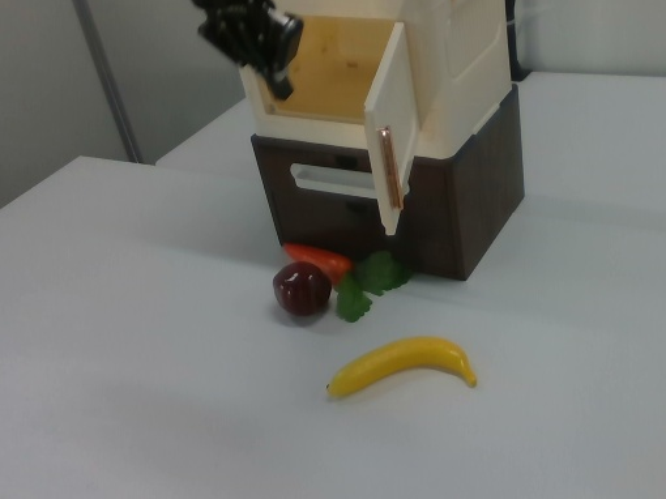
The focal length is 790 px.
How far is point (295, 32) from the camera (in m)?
0.779
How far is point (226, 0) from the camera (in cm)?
74.3
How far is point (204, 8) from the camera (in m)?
0.754
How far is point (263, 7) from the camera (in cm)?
76.1
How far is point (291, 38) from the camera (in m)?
0.779
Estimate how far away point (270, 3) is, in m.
0.770
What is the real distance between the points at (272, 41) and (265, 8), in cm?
4.8
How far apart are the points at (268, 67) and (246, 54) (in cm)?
2.5
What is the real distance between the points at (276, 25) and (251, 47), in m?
0.041
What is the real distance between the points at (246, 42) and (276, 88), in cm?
5.7
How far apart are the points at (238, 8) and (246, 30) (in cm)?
2.2
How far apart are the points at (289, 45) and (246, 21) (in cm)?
4.7
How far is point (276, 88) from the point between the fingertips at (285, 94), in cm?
2.2
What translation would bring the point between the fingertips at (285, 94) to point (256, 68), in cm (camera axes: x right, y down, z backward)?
-2.5, -2.1, 3.2
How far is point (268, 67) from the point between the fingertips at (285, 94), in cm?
4.9
